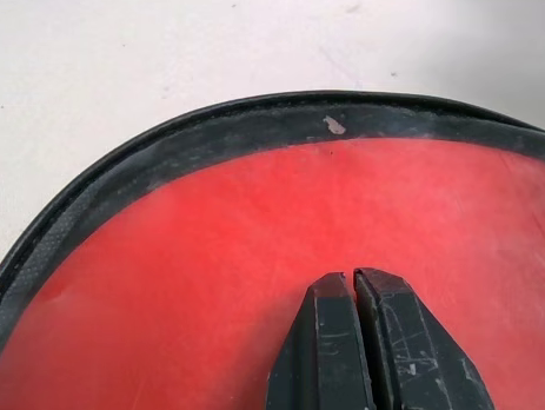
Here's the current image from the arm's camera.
[request] depth from camera for the spot at (191, 186)
Answer in metres. No need to be exact.
[reply] 0.13
[request] Which object has the greater depth, the spot at (504, 5) or the spot at (491, 145)?
[reply] spot at (504, 5)
[request] Estimate how far the spot at (504, 5) lies from the table tennis paddle located at (283, 255) in the physical scene. Answer in metres. No need to be exact.
[reply] 0.20
[request] Find the depth of the table tennis paddle located at (283, 255). Answer in metres. No need to be exact.
[reply] 0.11
[request] The spot at (271, 60) vs the spot at (145, 408): is the first one farther from the camera? Reply YES or NO.
[reply] YES
